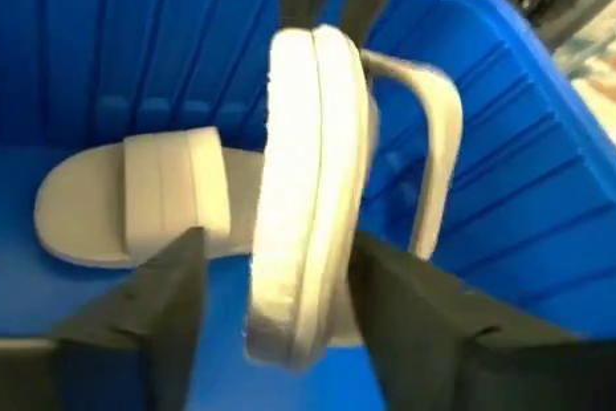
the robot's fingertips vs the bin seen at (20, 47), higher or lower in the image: Lower
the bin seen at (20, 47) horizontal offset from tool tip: Left by 14.9 centimeters
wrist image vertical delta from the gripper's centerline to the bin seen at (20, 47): Up by 4.0 centimeters
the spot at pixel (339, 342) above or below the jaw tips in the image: Below
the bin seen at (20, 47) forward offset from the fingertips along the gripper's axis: 17.7 centimeters
